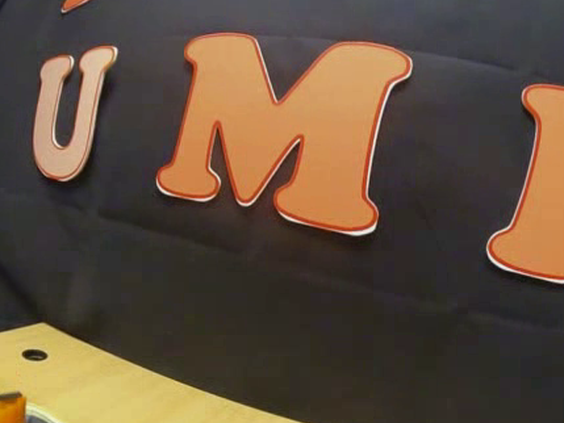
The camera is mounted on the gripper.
which is deeper the point at 242,164 or the point at 75,171 point at 75,171
Camera-to-point at 196,271 range in centimeters? Number only. 65.7
Tell me the distance between the camera and the point at 108,384. Report lengths in centimeters. Number only. 62.3
Need the farther of the point at 118,217 and the point at 371,223 from the camera. point at 118,217
